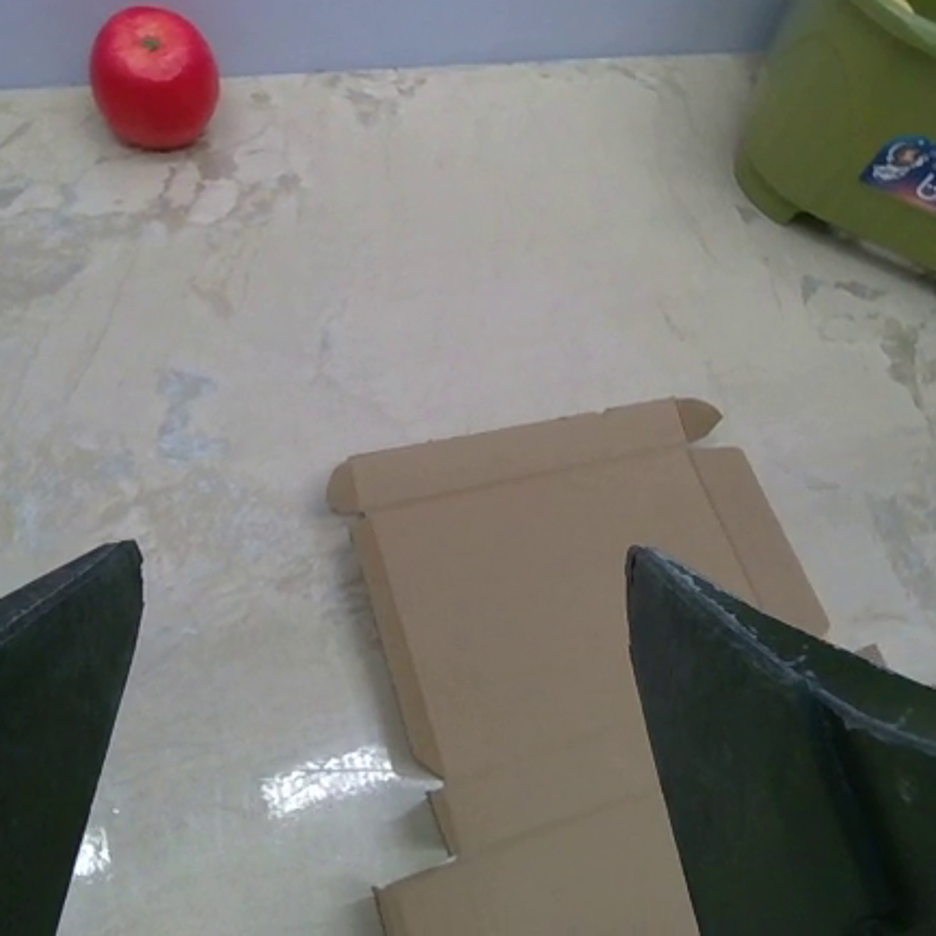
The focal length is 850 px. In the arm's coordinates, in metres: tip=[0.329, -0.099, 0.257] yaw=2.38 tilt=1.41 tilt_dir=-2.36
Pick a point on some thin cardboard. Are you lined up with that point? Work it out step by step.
Thin cardboard: pixel (491, 537)
Where the gripper would land if it went straight down: (305, 793)
Offset right in the picture ~ 0.087 m
Offset up in the picture ~ 0.125 m
Picture right, in the arm's axes = (cos(yaw), sin(yaw)) = (cos(2.38), sin(2.38)) = (-0.724, 0.690)
Picture up, in the arm's axes = (-sin(yaw), cos(yaw)) = (-0.690, -0.724)
Move = offset right * picture right + offset up * picture up = 0.087 * (-0.724, 0.690) + 0.125 * (-0.690, -0.724) = (-0.149, -0.030) m
Target = tip + move = (0.329, -0.099) + (-0.149, -0.030) = (0.180, -0.129) m
Distance to move = sqrt((-0.149)**2 + (-0.030)**2) = 0.152 m
Lined up (within 0.02 m)? 0.152 >= 0.02, so no
